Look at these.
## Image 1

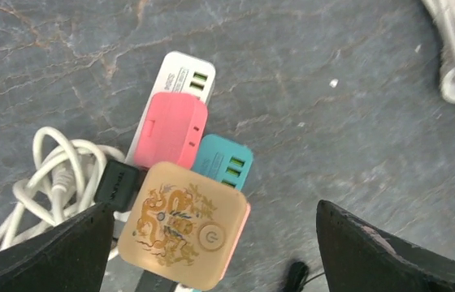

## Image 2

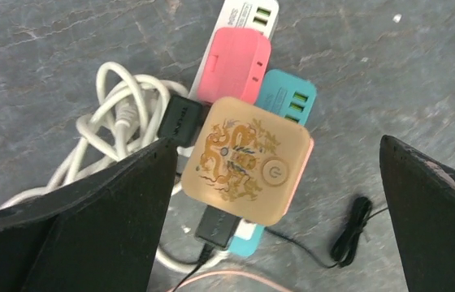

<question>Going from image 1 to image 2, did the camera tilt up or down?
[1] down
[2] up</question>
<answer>[1] down</answer>
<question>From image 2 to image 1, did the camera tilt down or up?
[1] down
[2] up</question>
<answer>[2] up</answer>
